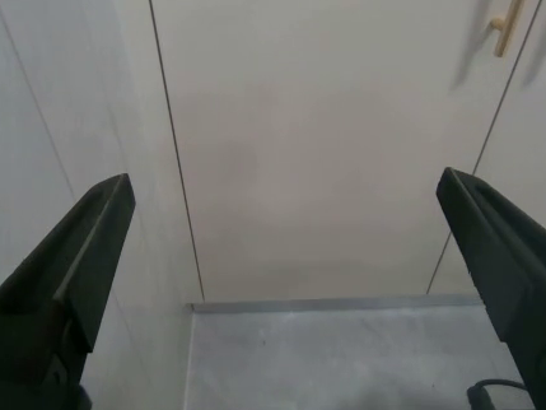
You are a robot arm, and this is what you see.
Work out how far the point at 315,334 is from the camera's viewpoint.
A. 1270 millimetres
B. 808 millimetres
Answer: B. 808 millimetres
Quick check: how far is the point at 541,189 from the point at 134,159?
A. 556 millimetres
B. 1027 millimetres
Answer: A. 556 millimetres
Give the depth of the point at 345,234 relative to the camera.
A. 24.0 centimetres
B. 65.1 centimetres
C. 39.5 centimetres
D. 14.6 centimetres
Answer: B. 65.1 centimetres
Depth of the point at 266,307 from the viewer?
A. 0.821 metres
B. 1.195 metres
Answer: A. 0.821 metres
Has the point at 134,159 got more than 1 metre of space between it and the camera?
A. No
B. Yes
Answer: A. No
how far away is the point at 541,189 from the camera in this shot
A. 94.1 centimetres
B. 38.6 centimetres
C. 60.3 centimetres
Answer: C. 60.3 centimetres
